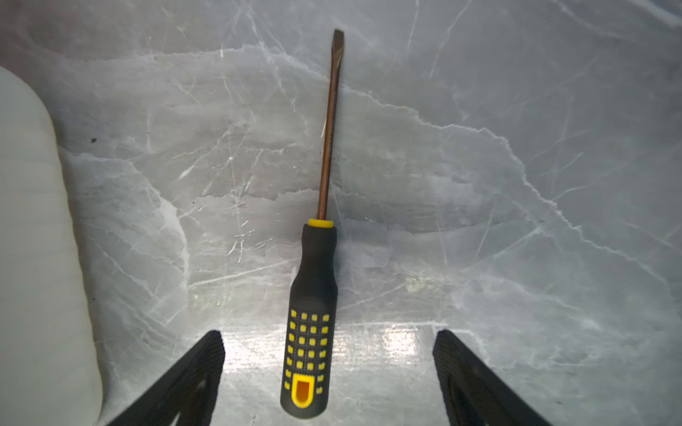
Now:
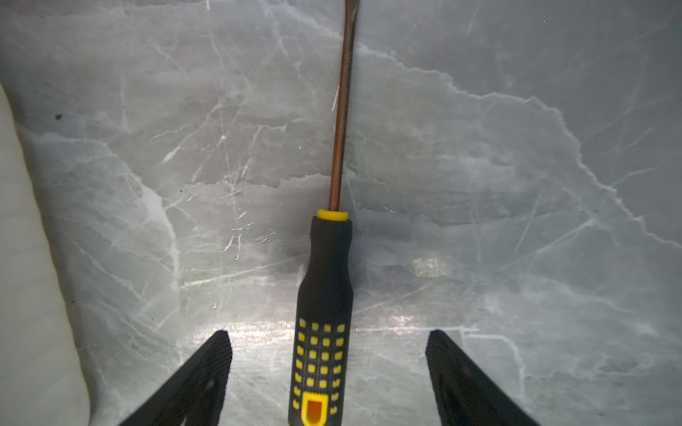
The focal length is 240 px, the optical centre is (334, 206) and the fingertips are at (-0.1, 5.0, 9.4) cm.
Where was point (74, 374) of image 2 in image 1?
[90, 366]
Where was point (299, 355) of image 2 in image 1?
[291, 341]
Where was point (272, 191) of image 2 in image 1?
[271, 203]
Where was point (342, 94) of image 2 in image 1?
[329, 124]
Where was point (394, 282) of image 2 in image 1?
[374, 282]
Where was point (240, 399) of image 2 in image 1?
[238, 389]
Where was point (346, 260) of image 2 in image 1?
[332, 262]
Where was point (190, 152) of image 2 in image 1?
[202, 170]
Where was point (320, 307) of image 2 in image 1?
[308, 300]
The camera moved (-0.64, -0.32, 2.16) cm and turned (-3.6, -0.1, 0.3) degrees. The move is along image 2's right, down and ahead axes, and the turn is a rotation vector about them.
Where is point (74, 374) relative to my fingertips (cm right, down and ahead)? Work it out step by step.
Same point in image 1: (90, 366)
Lens distortion: small
Without the rotation = (90, 366) rotated by (3.6, 0.1, -0.3) degrees = (101, 346)
Shift in y = 346 - 374 = -28 px
Pixels from centre = 346 - 206 = 140 px
Depth = (focal length · move down - pixels from centre · move ahead) / shift = (240 · (-0.32) - 140 · 2.16) / (-28) = (-76.8 - 302.4) / (-28) = -379.2 / (-28) = 13.5 cm
Right of the camera ≈ -14.7 cm
Down from the camera ≈ 8.9 cm
Offset = (right, down, depth) - fingertips = (-14.7, 8.9, 13.5) - (-0.1, 5.0, 9.4) = (-14.6, 3.9, 4.1) cm
Would closing now pinch that exact spot? no
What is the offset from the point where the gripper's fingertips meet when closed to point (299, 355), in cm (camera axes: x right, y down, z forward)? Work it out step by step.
Same point in image 1: (291, 341)
Lens distortion: small
Without the rotation = (291, 341) rotated by (3.6, 0.1, -0.3) degrees = (293, 322)
Shift in y = 322 - 355 = -33 px
Pixels from centre = 322 - 206 = 116 px
Depth = (focal length · move down - pixels from centre · move ahead) / shift = (240 · (-0.32) - 116 · 2.16) / (-33) = (-76.8 - 250.56) / (-33) = -327.36 / (-33) = 9.9 cm
Right of the camera ≈ -1.4 cm
Down from the camera ≈ 5.8 cm
Offset = (right, down, depth) - fingertips = (-1.4, 5.8, 9.9) - (-0.1, 5.0, 9.4) = (-1.3, 0.8, 0.5) cm
Would closing now pinch that exact spot? yes
